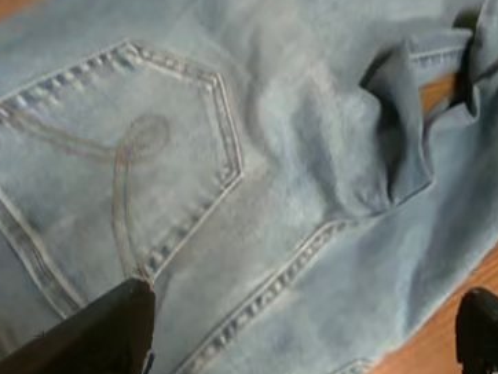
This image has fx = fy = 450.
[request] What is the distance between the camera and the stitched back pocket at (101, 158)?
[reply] Approximately 26.8 cm
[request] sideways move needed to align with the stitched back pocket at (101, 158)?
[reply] Left by 12.7 cm
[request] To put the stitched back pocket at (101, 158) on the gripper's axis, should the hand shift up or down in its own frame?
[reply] Down
